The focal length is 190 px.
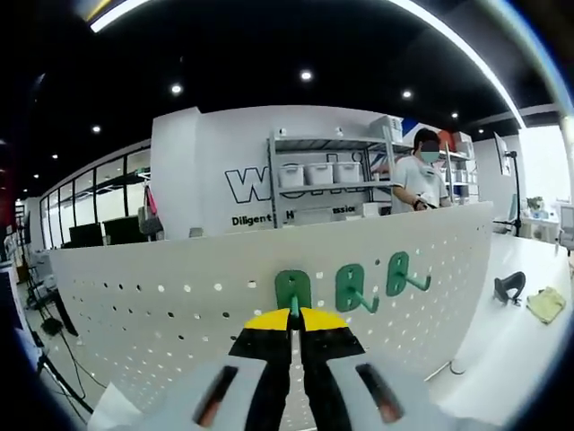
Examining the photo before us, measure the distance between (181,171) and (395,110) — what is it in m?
3.74

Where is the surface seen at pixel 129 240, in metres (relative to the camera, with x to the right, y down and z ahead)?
(-2.768, 0.347, 2.357)

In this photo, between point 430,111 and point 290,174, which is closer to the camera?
point 290,174

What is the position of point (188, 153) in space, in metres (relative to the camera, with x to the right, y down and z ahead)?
(-1.330, -0.867, 2.099)

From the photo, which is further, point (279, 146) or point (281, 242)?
point (279, 146)

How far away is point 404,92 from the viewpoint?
2234 millimetres

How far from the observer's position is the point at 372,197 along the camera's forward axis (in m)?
2.73

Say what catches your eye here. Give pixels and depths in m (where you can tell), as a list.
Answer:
- person (421, 178): 1.228 m
- white pegboard (180, 305): 0.124 m
- yellow cloth (547, 303)

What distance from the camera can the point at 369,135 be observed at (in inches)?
102.86

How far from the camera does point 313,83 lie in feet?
7.36

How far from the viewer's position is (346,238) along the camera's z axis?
13.8 cm

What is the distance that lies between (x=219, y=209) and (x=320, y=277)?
2498 millimetres

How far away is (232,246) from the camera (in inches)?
4.95

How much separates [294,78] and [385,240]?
9.217 feet

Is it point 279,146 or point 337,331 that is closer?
point 337,331

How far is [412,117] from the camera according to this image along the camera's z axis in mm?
2879

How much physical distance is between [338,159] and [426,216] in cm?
270.8

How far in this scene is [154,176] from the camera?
2010 mm
